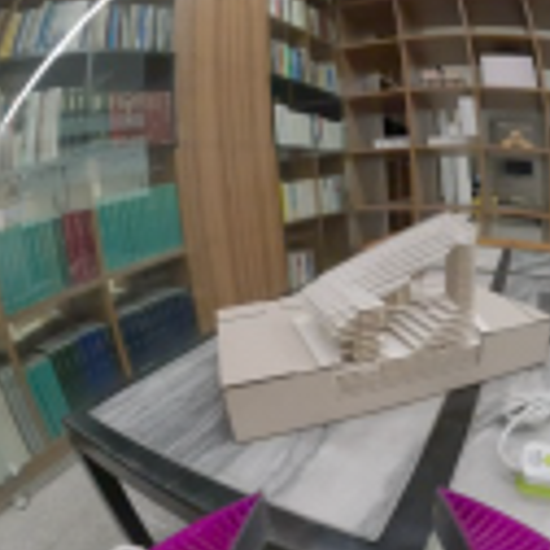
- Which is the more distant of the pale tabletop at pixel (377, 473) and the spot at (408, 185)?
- The spot at (408, 185)
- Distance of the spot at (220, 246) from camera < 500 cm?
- Yes
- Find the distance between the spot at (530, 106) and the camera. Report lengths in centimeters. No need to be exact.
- 256 cm
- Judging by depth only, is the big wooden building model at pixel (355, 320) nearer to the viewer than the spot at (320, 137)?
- Yes
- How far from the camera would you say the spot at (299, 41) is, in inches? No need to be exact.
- 103 in
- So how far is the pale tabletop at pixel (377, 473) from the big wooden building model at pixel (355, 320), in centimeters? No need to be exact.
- 19 cm
